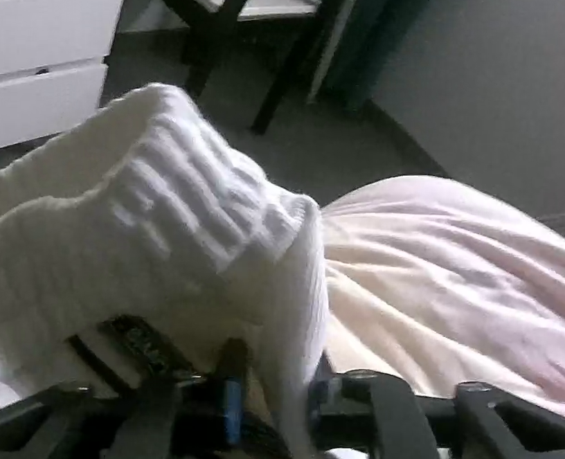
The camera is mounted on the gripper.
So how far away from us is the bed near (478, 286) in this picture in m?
0.30
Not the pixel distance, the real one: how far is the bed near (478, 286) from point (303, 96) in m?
1.40
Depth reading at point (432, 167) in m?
1.56
